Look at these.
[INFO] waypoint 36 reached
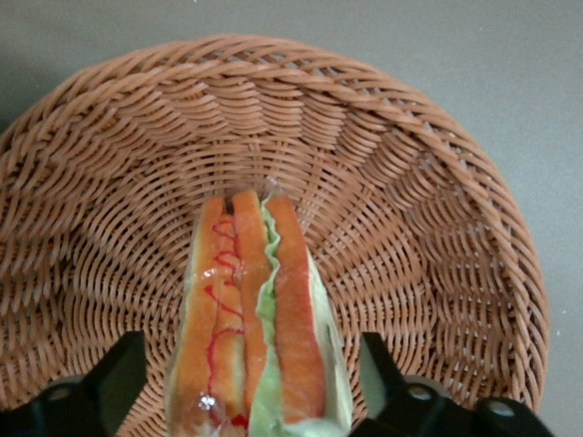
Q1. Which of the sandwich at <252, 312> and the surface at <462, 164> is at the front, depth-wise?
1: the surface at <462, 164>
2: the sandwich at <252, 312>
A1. 2

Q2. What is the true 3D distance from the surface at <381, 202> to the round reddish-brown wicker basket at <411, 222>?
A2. 2.0 centimetres

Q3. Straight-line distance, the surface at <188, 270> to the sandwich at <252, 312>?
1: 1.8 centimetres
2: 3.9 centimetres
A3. 2

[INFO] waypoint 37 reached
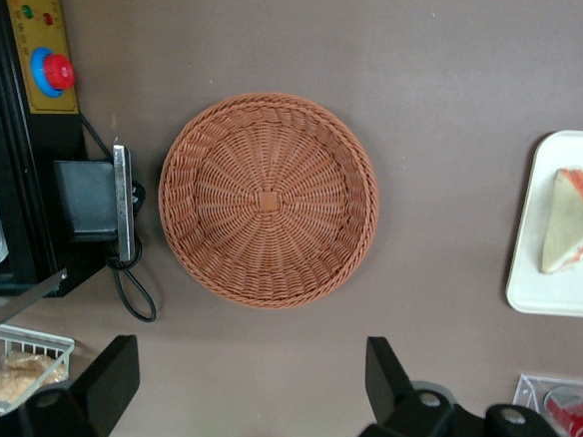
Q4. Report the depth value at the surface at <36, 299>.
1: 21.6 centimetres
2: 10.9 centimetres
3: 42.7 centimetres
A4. 3

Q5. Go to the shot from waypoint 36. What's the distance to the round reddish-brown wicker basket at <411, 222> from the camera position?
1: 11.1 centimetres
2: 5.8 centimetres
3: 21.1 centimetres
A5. 3

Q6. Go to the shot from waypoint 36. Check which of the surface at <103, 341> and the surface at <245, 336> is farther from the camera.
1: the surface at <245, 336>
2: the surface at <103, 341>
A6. 2

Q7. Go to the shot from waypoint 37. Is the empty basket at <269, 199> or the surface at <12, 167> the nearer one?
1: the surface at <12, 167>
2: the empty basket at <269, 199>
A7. 1

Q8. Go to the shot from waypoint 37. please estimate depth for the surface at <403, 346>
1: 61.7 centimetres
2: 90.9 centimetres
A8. 1

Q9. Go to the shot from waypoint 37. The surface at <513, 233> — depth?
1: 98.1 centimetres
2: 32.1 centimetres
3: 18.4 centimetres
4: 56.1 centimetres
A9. 4

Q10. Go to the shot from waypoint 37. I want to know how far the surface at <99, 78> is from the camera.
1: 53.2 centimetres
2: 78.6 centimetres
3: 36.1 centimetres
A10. 1

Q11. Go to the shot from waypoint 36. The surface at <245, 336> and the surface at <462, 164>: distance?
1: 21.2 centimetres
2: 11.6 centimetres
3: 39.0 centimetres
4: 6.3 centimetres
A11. 2

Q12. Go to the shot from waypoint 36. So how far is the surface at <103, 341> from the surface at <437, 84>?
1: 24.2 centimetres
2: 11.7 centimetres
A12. 1

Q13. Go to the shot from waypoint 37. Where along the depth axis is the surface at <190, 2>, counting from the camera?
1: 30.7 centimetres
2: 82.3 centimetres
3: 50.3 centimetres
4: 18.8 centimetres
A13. 3

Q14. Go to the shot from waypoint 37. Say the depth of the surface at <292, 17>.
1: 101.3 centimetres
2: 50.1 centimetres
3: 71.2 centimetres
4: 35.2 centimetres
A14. 2

